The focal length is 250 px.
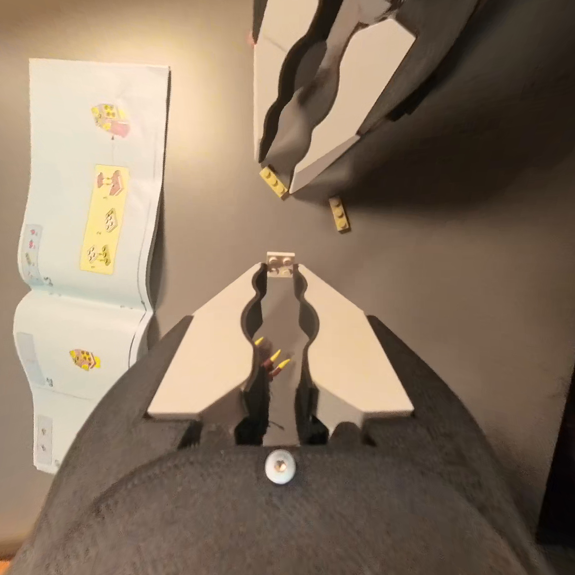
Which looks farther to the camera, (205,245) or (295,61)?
(205,245)

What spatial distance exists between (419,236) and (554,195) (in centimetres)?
8.5

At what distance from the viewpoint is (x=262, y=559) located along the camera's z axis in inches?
1.51

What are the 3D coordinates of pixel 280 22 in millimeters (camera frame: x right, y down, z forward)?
(-3, -128, 125)

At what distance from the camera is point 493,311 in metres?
0.18

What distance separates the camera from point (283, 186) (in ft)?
0.63

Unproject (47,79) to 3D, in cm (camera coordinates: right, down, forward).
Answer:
(-19.8, -17.1, 21.0)

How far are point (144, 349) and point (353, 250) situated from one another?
7.70 inches

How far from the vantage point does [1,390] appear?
0.847 feet

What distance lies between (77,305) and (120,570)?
25.2cm

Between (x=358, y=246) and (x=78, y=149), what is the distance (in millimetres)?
245

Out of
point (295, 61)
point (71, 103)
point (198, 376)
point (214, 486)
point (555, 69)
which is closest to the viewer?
point (214, 486)

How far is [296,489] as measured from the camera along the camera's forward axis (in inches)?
1.84

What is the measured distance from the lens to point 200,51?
0.19 meters

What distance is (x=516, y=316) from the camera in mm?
183

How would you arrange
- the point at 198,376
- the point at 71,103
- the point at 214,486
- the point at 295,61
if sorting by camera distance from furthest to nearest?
the point at 71,103 > the point at 295,61 > the point at 198,376 > the point at 214,486

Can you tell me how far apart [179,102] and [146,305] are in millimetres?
164

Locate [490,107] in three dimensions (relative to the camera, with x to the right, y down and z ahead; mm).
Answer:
(132, -117, 170)

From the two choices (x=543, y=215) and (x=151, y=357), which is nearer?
(x=151, y=357)

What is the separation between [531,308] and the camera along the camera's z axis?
0.18m

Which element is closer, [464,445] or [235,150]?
[464,445]

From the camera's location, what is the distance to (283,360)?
21.2 centimetres

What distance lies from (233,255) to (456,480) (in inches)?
7.32
